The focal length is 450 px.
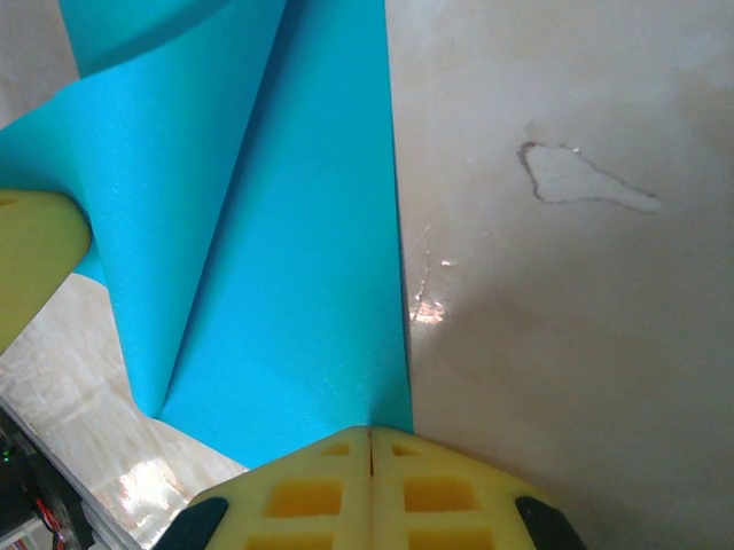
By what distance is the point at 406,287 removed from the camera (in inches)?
2.95

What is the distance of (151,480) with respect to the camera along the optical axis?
0.20 meters

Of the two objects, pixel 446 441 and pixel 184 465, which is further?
pixel 184 465

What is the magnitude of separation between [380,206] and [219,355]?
6.8 cm

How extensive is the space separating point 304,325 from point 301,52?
5.1 centimetres

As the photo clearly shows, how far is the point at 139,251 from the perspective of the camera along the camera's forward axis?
0.09 m

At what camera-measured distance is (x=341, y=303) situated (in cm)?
8.5

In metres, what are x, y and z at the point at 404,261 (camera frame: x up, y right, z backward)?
(0.003, 0.006, -0.074)

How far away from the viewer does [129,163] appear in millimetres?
78

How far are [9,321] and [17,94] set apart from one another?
103 millimetres

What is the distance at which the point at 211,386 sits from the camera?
12.6cm

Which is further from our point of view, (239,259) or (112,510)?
(112,510)

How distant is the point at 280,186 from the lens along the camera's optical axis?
8.3 centimetres

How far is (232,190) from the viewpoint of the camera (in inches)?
3.59

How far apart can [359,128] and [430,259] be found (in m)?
0.02

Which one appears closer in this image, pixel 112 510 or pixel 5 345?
pixel 5 345

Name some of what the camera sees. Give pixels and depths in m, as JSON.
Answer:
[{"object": "beige marbled table", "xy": [574, 367], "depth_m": 0.061}]

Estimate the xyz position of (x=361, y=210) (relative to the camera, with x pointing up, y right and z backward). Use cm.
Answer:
(1.2, -0.1, -7.5)
